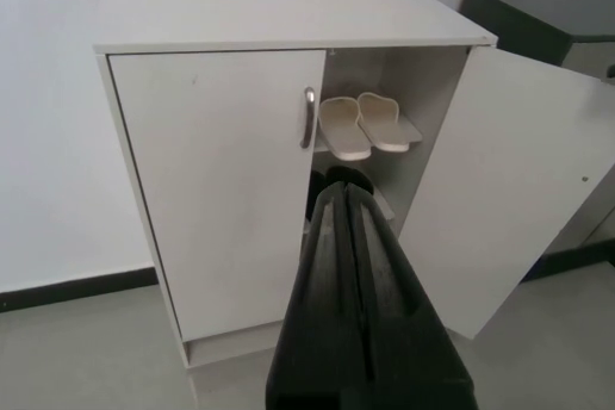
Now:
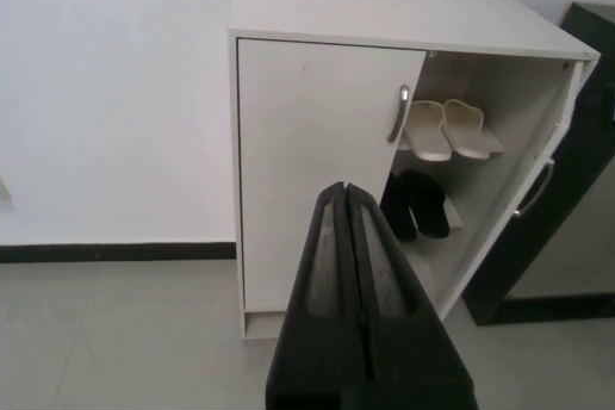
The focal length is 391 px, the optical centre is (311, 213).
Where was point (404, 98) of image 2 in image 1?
[311, 100]
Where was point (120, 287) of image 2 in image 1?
[39, 335]
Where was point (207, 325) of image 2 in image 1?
[146, 359]
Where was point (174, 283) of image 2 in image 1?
[102, 319]
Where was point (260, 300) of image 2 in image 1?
[197, 327]
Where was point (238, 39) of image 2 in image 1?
[109, 56]
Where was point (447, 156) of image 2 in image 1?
[366, 153]
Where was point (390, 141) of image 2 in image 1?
[304, 146]
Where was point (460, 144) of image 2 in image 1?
[379, 138]
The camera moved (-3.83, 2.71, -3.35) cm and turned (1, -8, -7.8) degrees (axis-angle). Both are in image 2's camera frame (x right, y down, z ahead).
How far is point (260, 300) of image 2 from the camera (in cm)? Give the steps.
Match in image 1: (197, 327)
Lens distortion: small
With the camera's turn undone = (197, 327) rotated by (-1, 8, 7.8) degrees = (239, 318)
Disparity in x = 239 - 260 = -21 px
Pixels from centre = 239 - 311 = -72 px
Depth = (focal length * move right - pixels from centre * move ahead) / disparity = (391 * (-3.83) - (-72) * (-3.35)) / (-21) = (-1497.53 - 241.2) / (-21) = -1738.73 / (-21) = 82.8 cm
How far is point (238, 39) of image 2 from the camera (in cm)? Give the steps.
Match in image 1: (109, 56)
Lens distortion: small
With the camera's turn undone = (109, 56) rotated by (-1, 8, 7.8) degrees = (196, 51)
Disparity in x = 196 - 238 = -42 px
Pixels from centre = 196 - 311 = -115 px
Depth = (focal length * move right - pixels from centre * move ahead) / disparity = (391 * (-3.83) - (-115) * (-3.35)) / (-42) = (-1497.53 - 385.25) / (-42) = -1882.78 / (-42) = 44.8 cm
